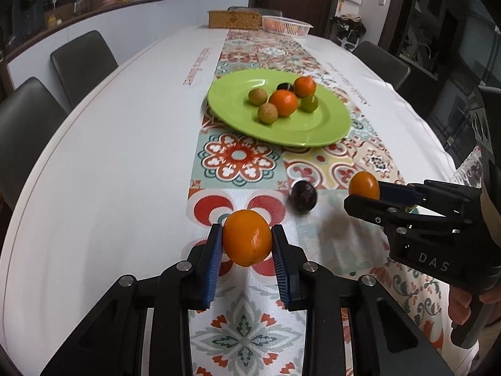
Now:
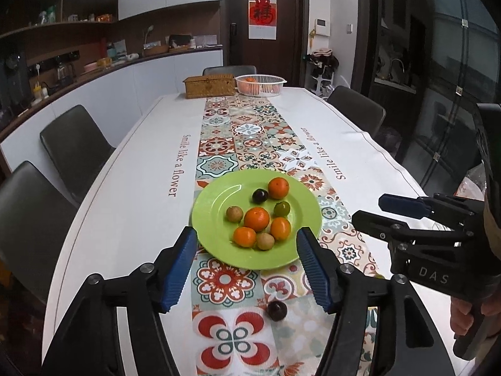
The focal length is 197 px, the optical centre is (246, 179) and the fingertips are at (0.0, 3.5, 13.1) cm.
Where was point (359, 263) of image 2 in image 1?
[389, 176]
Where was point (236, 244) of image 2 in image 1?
[257, 121]
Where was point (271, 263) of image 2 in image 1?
[299, 141]
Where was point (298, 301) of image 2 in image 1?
[327, 194]
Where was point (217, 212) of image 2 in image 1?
[237, 96]
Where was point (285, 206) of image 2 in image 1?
[313, 100]
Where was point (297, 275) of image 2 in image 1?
[325, 166]
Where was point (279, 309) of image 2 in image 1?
[307, 193]
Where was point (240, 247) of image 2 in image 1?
[262, 123]
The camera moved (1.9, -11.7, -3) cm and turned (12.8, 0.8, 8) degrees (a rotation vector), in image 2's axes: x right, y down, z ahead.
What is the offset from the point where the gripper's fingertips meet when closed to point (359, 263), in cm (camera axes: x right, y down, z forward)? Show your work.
In image 1: (389, 176)
Lens distortion: too large to triangulate
Depth by eye ≈ 25.8 cm
Right of the camera ≈ 18.2 cm
Down from the camera ≈ 13.5 cm
From the fingertips = (right, down, depth) - fingertips = (18.2, 13.5, 25.8) - (0.0, 3.5, 13.1) = (18.2, 10.0, 12.7) cm
Would closing now pinch that exact spot? no
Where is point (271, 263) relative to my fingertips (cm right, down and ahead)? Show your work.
In image 1: (299, 141)
Lens distortion: too large to triangulate
Depth by eye ≈ 25.1 cm
Right of the camera ≈ 3.5 cm
Down from the camera ≈ 11.5 cm
From the fingertips = (right, down, depth) - fingertips = (3.5, 11.5, 25.1) - (0.0, 3.5, 13.1) = (3.5, 8.0, 12.0) cm
Would closing now pinch that exact spot? no
